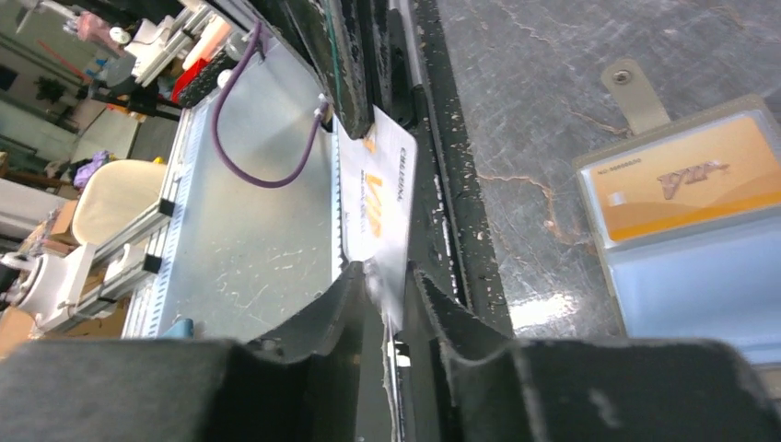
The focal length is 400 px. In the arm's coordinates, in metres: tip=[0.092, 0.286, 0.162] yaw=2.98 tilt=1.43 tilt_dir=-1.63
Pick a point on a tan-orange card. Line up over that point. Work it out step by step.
Tan-orange card: pixel (704, 177)
Where the gripper would land: (385, 268)
Gap right in the picture ≈ 0.121 m
Gap up in the picture ≈ 0.074 m
Picture right, in the arm's axes = (cos(yaw), sin(yaw)) = (cos(2.98), sin(2.98)) = (-0.987, 0.161)
Picture up, in the arm's axes = (-sin(yaw), cos(yaw)) = (-0.161, -0.987)
Move = gap right × picture right + gap up × picture up = 0.121 × (-0.987, 0.161) + 0.074 × (-0.161, -0.987) = (-0.131, -0.054) m
Target = tip + move = (0.092, 0.286) + (-0.131, -0.054) = (-0.039, 0.232) m
Distance to move = √((-0.131)² + (-0.054)²) = 0.142 m
Lined up before moving (within 0.02 m)? 0.142 ≥ 0.02, so no
